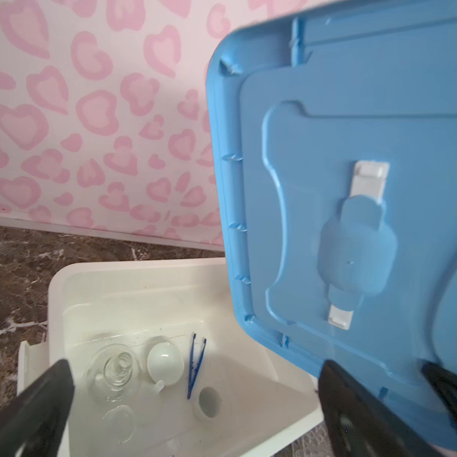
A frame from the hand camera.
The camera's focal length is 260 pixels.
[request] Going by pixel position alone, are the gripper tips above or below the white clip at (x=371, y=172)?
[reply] below
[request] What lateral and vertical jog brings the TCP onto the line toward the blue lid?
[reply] right: 12.3 cm, up: 7.6 cm
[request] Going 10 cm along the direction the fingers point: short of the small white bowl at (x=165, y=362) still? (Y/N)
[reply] Y
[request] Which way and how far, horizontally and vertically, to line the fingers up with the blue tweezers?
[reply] right: 0.1 cm, down: 33.9 cm
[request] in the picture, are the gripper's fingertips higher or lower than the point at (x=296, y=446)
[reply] higher
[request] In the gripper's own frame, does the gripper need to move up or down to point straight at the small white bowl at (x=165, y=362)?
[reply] down
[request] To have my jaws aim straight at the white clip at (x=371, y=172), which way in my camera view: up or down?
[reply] up
